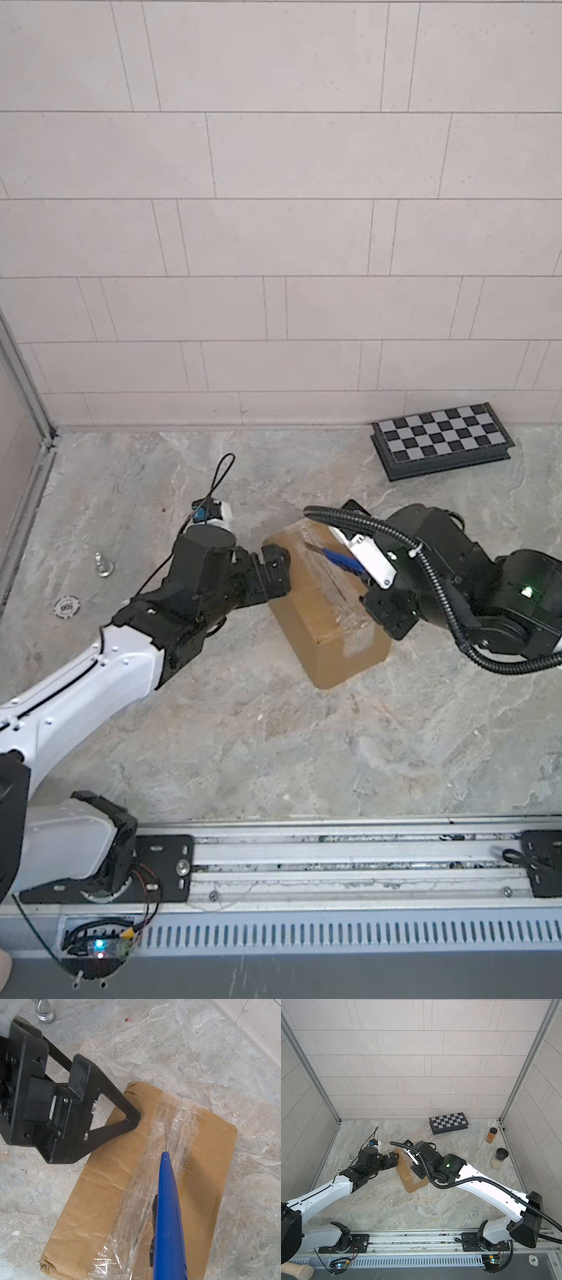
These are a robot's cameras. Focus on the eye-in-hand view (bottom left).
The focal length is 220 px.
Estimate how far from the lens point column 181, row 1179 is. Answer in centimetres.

~19.9 centimetres

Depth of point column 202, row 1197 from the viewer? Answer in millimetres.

~196 millimetres

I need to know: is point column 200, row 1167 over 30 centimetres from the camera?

no

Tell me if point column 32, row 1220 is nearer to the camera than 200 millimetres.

no

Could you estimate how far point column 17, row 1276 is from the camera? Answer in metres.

~0.288 metres

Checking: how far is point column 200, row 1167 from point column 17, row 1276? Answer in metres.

~0.273 metres

